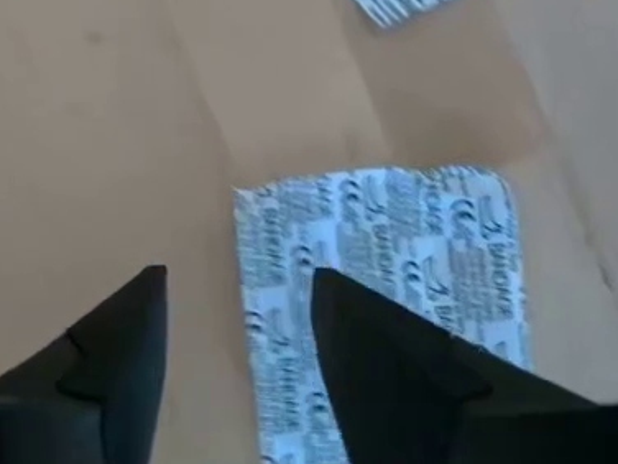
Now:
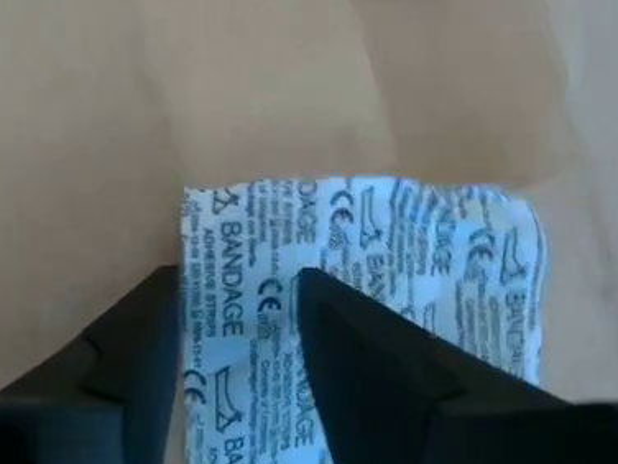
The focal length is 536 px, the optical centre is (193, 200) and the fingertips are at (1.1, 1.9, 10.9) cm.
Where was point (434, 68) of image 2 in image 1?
[417, 84]
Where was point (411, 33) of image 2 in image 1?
[397, 62]
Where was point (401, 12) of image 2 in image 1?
[388, 48]
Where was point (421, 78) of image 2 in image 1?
[407, 92]
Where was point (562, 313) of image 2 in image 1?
[545, 259]
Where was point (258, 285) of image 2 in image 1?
[291, 250]
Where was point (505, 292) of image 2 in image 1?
[487, 243]
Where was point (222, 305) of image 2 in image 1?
[267, 265]
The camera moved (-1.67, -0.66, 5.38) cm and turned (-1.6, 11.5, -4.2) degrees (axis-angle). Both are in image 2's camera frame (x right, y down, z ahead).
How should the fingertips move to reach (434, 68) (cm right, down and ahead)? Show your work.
Same point in image 1: (417, 84)
Lens distortion: small
Corrected for the turn = (417, 84) rotated by (1.6, -11.5, 4.2) degrees = (308, 88)
Disparity in x = 308 - 434 = -126 px
Pixels from centre = 308 - 193 = 115 px
Depth = (focal length * move right - pixels from centre * move ahead) / disparity = (536 * (-1.67) - 115 * 5.38) / (-126) = (-895.12 - 618.7) / (-126) = -1513.82 / (-126) = 12.0 cm
Right of the camera = (x - centre x) * depth / focal length = (434 - 193) * 12.0 / 536 = 5.4 cm
Down from the camera = (y - centre y) * depth / focal length = (68 - 200) * 12.0 / 536 = -3.0 cm
From the fingertips = (right, down, depth) - fingertips = (5.4, -3.0, 12.0) - (1.1, 1.9, 10.9) = (4.3, -4.9, 1.1) cm
Between the fingers? no
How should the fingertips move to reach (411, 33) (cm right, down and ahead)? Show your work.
Same point in image 1: (397, 62)
Lens distortion: small
Corrected for the turn = (397, 62) rotated by (1.6, -11.5, 4.2) degrees = (292, 65)
Disparity in x = 292 - 411 = -119 px
Pixels from centre = 292 - 193 = 99 px
Depth = (focal length * move right - pixels from centre * move ahead) / disparity = (536 * (-1.67) - 99 * 5.38) / (-119) = (-895.12 - 532.62) / (-119) = -1427.74 / (-119) = 12.0 cm
Right of the camera = (x - centre x) * depth / focal length = (411 - 193) * 12.0 / 536 = 4.9 cm
Down from the camera = (y - centre y) * depth / focal length = (33 - 200) * 12.0 / 536 = -3.7 cm
From the fingertips = (right, down, depth) - fingertips = (4.9, -3.7, 12.0) - (1.1, 1.9, 10.9) = (3.8, -5.6, 1.1) cm
Between the fingers? no
